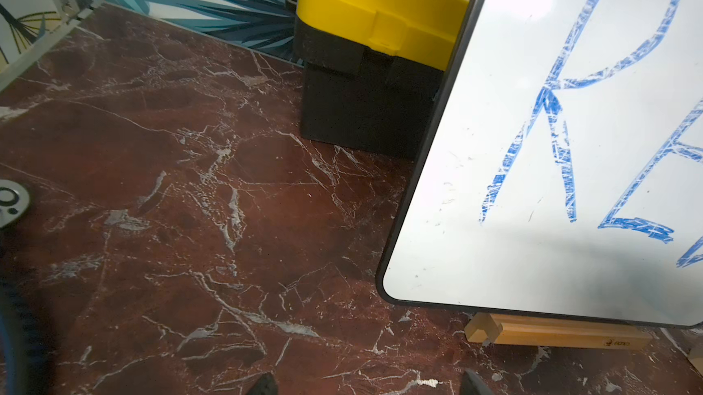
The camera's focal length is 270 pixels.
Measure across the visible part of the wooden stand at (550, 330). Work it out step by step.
True size ≈ 19.4 cm
Opposite edges: (465, 326), (652, 336)
Size in the image = √((652 − 465)² + (336 − 326)²) = 187 px
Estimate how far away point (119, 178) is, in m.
0.249
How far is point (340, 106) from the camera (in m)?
0.306
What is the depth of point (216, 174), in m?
0.283
